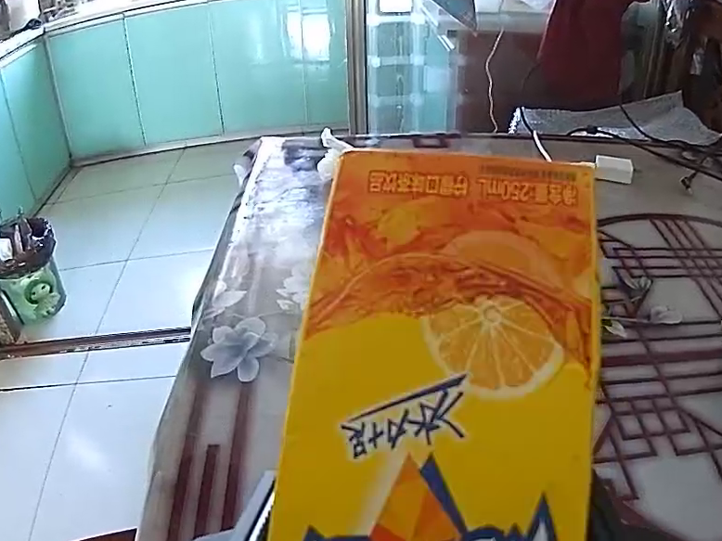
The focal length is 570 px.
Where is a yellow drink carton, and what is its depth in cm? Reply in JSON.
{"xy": [432, 489], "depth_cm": 9.3}
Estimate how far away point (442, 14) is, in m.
1.021
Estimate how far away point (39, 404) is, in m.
1.303
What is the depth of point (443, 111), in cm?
121.2
